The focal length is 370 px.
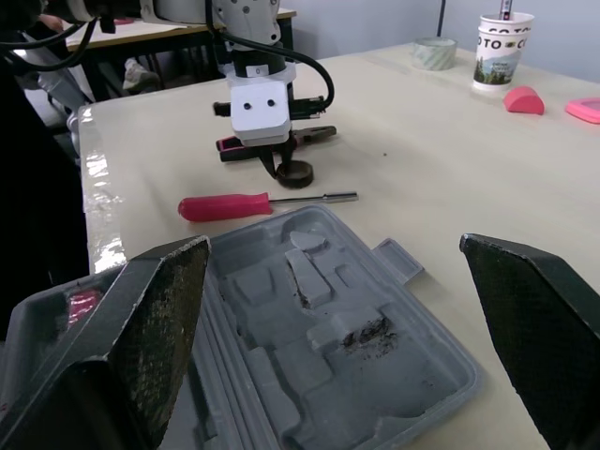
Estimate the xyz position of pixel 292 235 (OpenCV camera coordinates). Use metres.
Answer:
(-0.007, 0.007, 0.317)

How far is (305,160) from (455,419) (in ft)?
1.06

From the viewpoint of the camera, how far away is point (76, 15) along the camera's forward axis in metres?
0.29

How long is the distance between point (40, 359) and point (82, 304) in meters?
0.04

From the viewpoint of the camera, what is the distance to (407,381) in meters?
0.22

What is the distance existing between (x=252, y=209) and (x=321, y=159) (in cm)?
13.7

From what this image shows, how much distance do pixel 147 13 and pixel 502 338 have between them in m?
0.35

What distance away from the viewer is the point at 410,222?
0.34 metres

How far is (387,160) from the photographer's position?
1.437 ft

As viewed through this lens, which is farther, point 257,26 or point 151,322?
point 257,26

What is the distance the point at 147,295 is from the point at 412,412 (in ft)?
0.62

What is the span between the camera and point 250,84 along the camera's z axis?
0.31 meters

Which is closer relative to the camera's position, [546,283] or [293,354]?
[546,283]

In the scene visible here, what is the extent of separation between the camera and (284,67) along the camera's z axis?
332 mm

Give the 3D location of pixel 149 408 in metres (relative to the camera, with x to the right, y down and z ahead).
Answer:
(-0.026, 0.031, 0.063)

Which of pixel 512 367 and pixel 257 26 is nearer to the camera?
pixel 512 367

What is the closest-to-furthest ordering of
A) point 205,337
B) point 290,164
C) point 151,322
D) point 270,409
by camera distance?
1. point 151,322
2. point 270,409
3. point 205,337
4. point 290,164

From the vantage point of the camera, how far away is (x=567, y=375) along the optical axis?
0.06m

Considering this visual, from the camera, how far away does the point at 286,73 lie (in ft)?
1.07

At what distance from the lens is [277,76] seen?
0.32 meters

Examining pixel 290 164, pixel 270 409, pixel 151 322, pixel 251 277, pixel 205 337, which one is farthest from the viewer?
pixel 290 164

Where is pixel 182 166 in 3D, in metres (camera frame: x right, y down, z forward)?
(-0.149, -0.077, 0.458)

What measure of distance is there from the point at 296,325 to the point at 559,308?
206 mm
